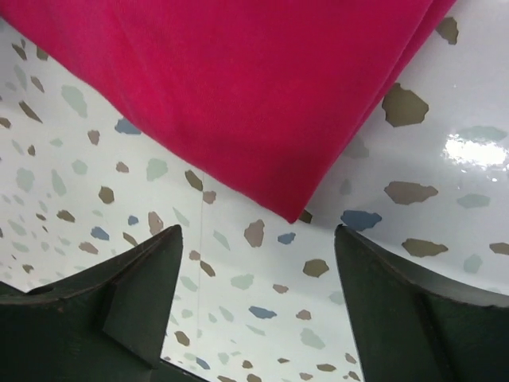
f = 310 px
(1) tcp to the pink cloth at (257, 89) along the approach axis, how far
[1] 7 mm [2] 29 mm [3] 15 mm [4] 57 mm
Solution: 2
